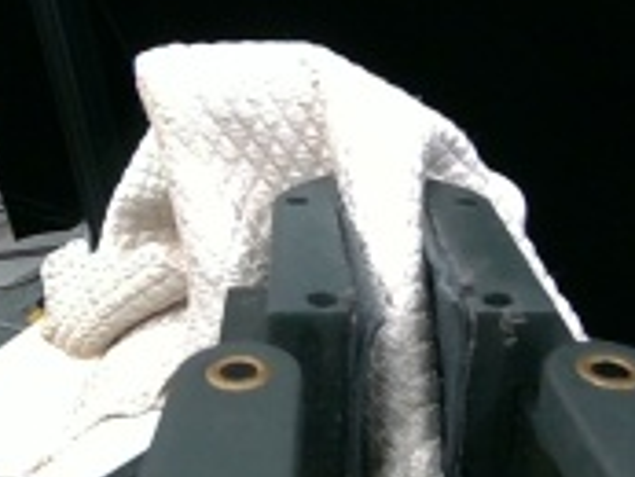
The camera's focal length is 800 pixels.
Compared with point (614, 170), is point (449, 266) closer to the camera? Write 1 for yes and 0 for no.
1
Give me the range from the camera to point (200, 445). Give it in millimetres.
62 millimetres
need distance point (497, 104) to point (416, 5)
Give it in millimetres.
192 millimetres
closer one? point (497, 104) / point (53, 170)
point (497, 104)
